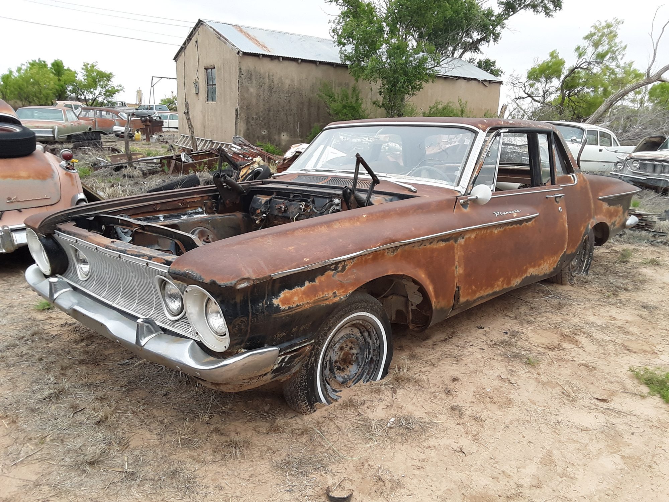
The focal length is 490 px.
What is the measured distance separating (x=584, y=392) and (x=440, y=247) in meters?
1.26

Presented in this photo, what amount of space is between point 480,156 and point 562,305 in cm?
187

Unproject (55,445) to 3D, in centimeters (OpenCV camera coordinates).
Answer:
(-137, 95, 241)

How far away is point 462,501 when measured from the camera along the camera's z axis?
7.06ft

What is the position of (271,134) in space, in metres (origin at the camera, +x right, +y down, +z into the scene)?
(-1.91, -3.54, 14.92)

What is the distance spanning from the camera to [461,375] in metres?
3.18

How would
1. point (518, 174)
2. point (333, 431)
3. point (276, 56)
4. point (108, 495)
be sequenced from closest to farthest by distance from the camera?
point (108, 495) < point (333, 431) < point (518, 174) < point (276, 56)

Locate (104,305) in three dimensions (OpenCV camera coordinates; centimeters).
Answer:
(-131, 31, 281)

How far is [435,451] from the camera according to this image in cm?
245

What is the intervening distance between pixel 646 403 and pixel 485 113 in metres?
17.3

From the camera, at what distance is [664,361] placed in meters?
3.44

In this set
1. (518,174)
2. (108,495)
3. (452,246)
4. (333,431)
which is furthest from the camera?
(518,174)

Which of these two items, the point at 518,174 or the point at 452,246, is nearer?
the point at 452,246

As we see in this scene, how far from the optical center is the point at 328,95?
14.9m

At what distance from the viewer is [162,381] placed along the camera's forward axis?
3057 mm

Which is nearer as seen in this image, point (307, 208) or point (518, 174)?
point (307, 208)

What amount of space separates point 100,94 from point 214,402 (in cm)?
5142

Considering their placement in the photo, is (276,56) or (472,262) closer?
(472,262)

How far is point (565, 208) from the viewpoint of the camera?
4.21m

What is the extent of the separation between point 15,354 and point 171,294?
67.5 inches

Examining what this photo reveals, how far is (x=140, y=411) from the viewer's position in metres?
2.72

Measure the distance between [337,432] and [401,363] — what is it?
886 mm

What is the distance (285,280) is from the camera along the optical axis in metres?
2.26
